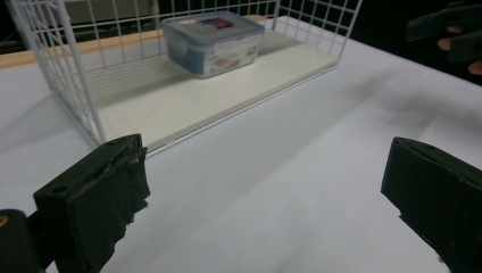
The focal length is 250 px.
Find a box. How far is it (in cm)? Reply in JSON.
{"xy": [213, 43], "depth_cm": 28.7}
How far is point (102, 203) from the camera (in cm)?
6.6
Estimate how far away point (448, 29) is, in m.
0.297
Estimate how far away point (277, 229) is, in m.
0.188
